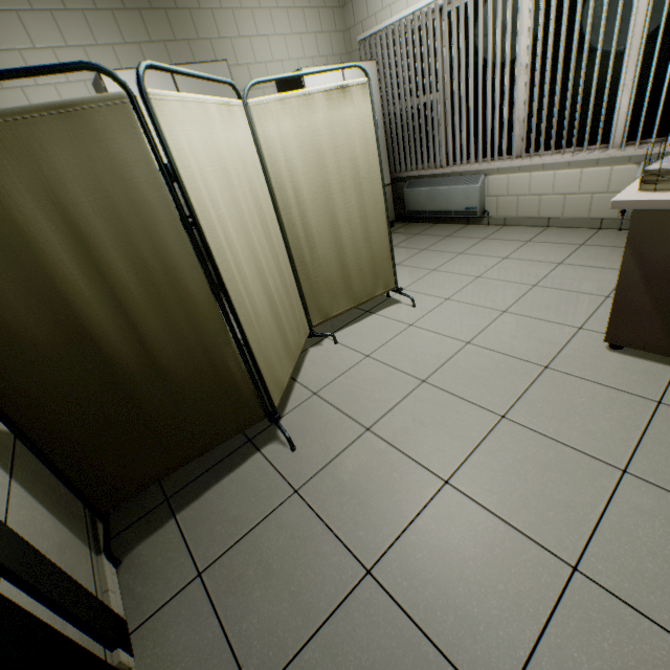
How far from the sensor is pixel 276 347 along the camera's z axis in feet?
6.57

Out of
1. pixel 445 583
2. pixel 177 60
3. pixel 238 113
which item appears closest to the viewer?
pixel 445 583

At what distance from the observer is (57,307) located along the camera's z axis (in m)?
1.23

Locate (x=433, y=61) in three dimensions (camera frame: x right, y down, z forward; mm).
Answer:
(1162, -3214, 3934)

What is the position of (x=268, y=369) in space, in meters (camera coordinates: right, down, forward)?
(-0.37, 0.19, 1.88)

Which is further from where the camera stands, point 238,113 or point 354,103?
point 354,103

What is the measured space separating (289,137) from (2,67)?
2.78m

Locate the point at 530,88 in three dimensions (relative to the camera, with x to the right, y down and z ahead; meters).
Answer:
(2.07, -2.62, 3.56)

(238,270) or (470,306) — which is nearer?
(238,270)

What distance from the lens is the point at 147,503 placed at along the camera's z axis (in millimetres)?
1763

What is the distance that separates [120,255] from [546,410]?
207 cm

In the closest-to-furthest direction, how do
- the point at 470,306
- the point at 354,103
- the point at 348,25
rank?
the point at 354,103
the point at 470,306
the point at 348,25

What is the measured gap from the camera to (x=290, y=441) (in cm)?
182

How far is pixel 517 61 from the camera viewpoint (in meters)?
3.33

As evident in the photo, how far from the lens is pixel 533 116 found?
3428 mm

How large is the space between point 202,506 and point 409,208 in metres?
4.74

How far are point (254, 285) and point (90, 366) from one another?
0.83 m

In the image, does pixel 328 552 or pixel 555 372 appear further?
pixel 555 372

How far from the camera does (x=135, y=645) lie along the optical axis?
1.23 m

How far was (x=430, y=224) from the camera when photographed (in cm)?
500

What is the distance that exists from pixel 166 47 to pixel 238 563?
4.62 meters

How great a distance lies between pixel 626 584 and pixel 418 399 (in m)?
1.09

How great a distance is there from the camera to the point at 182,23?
348 centimetres
